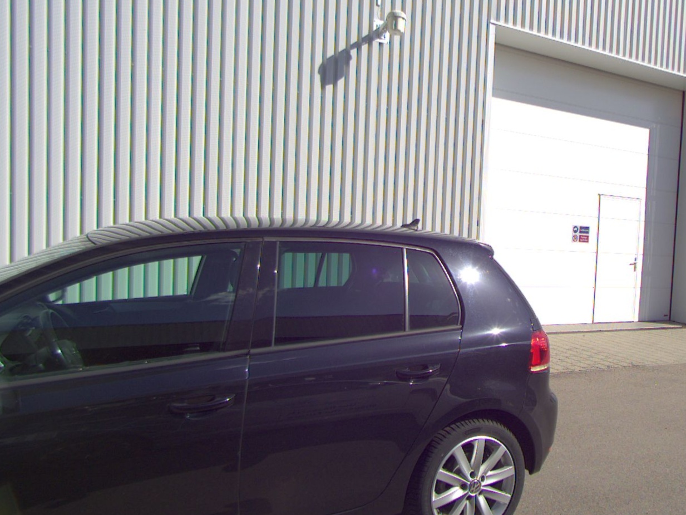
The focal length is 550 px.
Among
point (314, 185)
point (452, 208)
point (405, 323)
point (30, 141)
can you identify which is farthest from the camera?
point (452, 208)

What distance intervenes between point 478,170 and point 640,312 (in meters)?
4.92

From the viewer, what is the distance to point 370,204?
284 inches

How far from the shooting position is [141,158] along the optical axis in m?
6.33

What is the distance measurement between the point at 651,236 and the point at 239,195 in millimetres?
7859

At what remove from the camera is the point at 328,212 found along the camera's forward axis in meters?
7.01

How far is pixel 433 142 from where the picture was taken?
24.7 feet

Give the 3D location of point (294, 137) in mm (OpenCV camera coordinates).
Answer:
(-565, -1404, 6844)

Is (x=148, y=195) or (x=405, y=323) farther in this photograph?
(x=148, y=195)

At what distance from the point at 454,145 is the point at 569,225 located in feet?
10.4

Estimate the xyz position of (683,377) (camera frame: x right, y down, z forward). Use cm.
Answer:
(382, 130, 566)

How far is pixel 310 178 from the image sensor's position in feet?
22.7

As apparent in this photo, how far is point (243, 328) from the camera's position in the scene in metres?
2.13

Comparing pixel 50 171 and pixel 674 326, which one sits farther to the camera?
pixel 674 326

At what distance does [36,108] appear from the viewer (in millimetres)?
5955

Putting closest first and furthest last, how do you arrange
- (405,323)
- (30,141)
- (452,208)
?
1. (405,323)
2. (30,141)
3. (452,208)

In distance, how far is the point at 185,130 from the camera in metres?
6.47

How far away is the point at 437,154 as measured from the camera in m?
7.48

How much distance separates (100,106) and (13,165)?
0.99 m

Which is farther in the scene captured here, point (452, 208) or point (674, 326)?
point (674, 326)

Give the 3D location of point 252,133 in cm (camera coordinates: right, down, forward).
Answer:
(-102, -138, 662)

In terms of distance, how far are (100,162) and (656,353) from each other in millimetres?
7010

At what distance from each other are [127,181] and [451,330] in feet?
15.9
